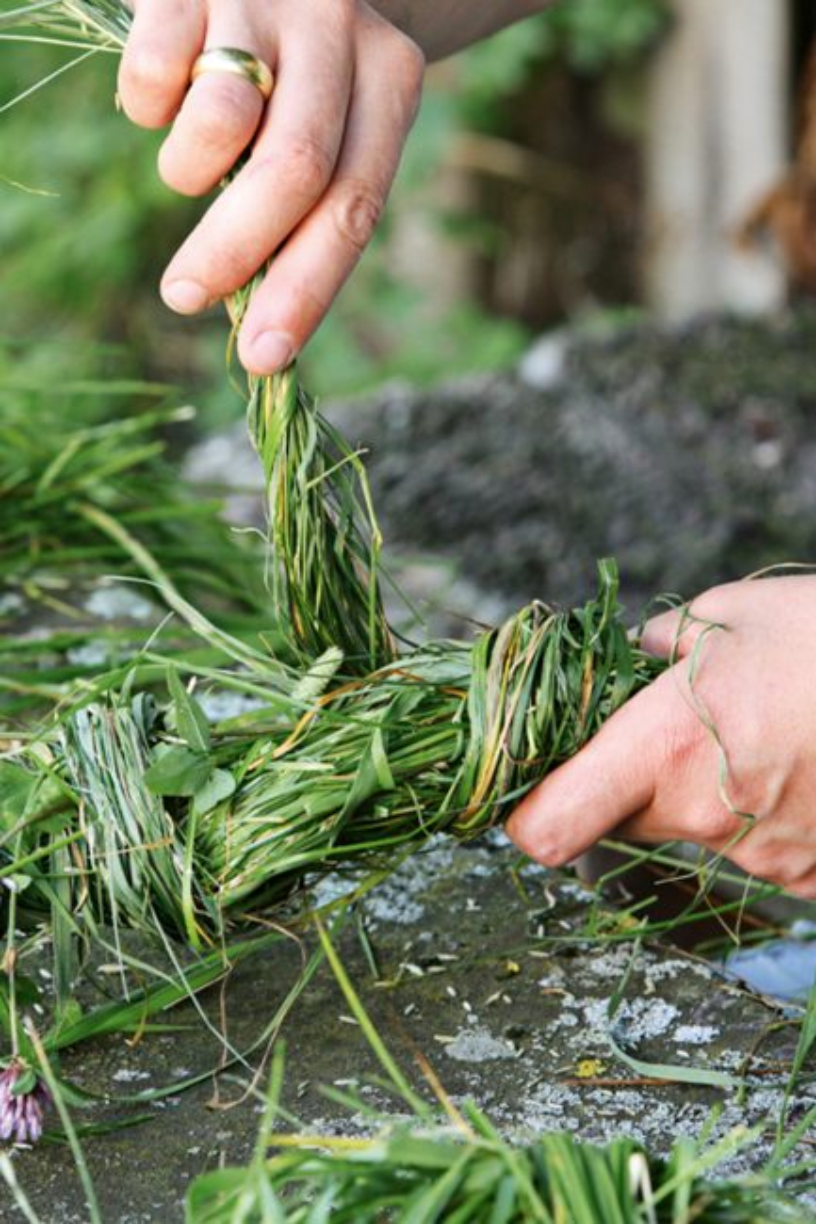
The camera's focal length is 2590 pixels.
From this vantage point, how far off is the spot at 147,34?
[A] 65.0 centimeters
[B] 138.1 centimeters
Answer:
[A]
Kindly provide the distance between the spot at 483,874 and the twisted grass rope @ 347,767.
[A] 12.6 centimeters
[B] 18.3 centimeters
[C] 5.9 centimeters
[D] 8.6 centimeters
Answer:
[A]
Distance of the spot at 483,874 from the lens?
[A] 10.8 centimeters
[B] 76.6 centimeters
[C] 20.7 centimeters
[D] 39.9 centimeters
Answer:
[B]
What depth would a depth sensor at the camera report for the gold ring @ 236,68?
[A] 104.7 centimeters
[B] 65.0 centimeters
[C] 168.7 centimeters
[D] 271.7 centimeters
Answer:
[B]
Estimate depth: the twisted grass rope @ 347,767.
[A] 20.9 centimeters
[B] 36.9 centimeters
[C] 65.2 centimeters
[D] 115.3 centimeters
Answer:
[C]
Taking 32 centimeters as the threshold, is the spot at 287,848 beyond it from the camera?
[A] Yes
[B] No
Answer:
[A]
What's the camera depth reading for the spot at 715,1038?
[A] 41.2 centimeters
[B] 68.1 centimeters
Answer:
[B]
Distance between the spot at 715,1038 and the gold ring @ 236,68 please
[A] 19.5 centimeters
[B] 28.0 centimeters
Answer:
[B]
